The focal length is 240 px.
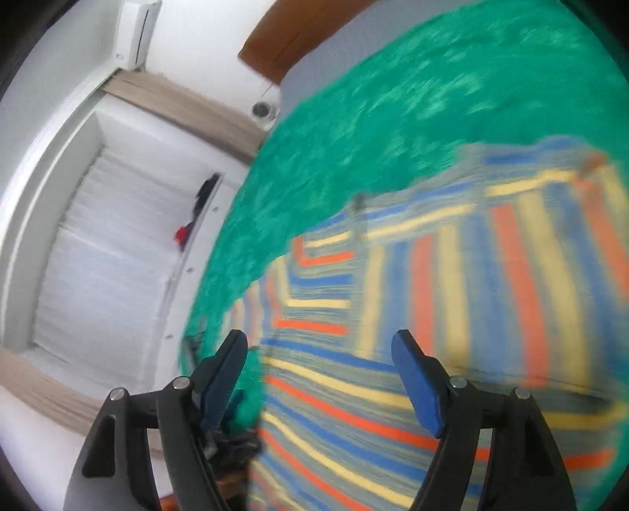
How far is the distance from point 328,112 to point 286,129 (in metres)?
0.374

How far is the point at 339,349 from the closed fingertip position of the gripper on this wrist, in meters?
0.096

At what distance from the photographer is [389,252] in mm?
214

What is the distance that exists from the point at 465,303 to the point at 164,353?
238.4 centimetres

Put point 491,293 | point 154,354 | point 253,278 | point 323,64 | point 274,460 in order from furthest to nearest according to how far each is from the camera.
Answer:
point 154,354 > point 323,64 > point 253,278 > point 274,460 > point 491,293

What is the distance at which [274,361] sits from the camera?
286 millimetres

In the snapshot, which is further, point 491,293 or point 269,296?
point 269,296

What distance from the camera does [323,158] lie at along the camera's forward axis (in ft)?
1.404

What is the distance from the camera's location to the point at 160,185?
2220 millimetres

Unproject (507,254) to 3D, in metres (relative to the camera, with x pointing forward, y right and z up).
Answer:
(0.126, 0.128, 0.010)

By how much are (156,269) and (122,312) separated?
0.649 metres

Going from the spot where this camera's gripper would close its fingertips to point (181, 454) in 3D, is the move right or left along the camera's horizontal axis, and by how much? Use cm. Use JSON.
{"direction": "left", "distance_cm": 3.6}

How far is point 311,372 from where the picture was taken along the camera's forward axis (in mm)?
230

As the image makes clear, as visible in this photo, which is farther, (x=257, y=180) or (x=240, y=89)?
(x=240, y=89)

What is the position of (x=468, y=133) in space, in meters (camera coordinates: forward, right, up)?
(0.182, 0.155, 0.140)

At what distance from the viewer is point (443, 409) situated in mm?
60

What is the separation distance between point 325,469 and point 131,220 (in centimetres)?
289.2

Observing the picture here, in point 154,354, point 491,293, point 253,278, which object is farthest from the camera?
point 154,354

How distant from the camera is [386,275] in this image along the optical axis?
0.682 feet

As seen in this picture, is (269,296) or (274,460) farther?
(269,296)

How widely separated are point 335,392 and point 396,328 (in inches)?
3.15

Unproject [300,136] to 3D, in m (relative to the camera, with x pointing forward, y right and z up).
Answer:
(0.636, -0.049, 0.394)

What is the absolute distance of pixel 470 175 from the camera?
169 mm

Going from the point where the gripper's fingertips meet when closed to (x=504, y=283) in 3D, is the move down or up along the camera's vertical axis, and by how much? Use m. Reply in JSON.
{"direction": "up", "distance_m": 0.027}

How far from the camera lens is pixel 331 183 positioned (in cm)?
35.9

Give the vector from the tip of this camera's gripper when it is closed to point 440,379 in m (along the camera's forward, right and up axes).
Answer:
(-0.056, 0.043, -0.003)

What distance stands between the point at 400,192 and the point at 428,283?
0.111 metres
